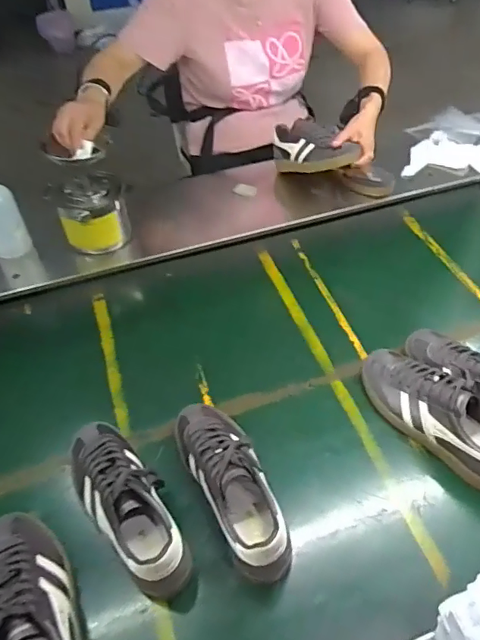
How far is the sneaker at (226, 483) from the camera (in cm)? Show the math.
Edge pixels: (193, 404), (280, 580)
True span across the view ≈ 26.3 cm
Apparent span = √((280 - 193)² + (580 - 404)²) = 196 px
Focal length ≈ 510 px
Distance = focal length · true span / apparent span = 510 · 26.3 / 196 = 68.4 cm
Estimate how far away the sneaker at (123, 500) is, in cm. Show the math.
Edge pixels: (79, 431), (186, 585)
True span across the view ≈ 24.3 cm
Apparent span = √((186 - 79)² + (585 - 431)²) = 188 px
Distance = focal length · true span / apparent span = 510 · 24.3 / 188 = 65.9 cm
